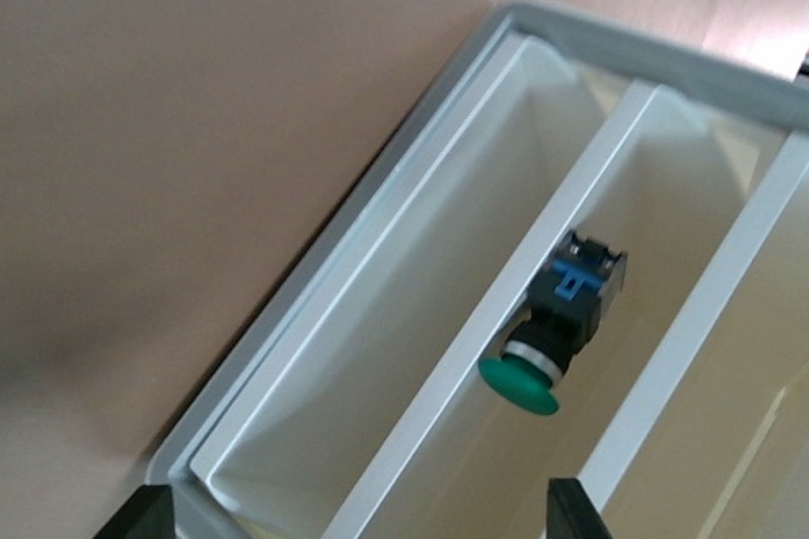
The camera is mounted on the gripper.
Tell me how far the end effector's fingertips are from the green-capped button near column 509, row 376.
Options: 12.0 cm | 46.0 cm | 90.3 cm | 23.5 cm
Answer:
12.0 cm
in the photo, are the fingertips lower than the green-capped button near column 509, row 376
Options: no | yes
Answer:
yes
